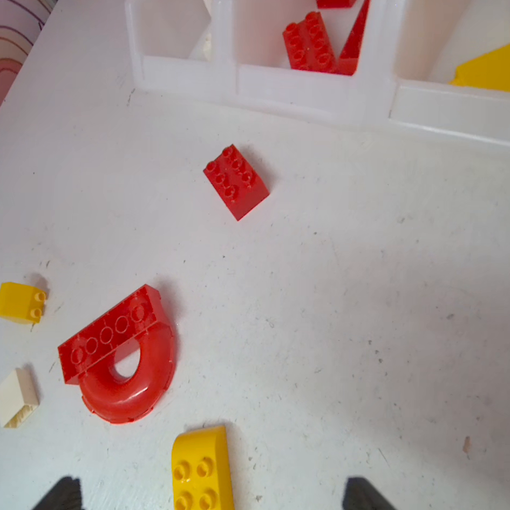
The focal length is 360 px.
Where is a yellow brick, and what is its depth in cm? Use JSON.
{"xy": [204, 504], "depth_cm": 21.3}
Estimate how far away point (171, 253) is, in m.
0.317
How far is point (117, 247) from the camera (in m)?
0.353
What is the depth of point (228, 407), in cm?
24.8
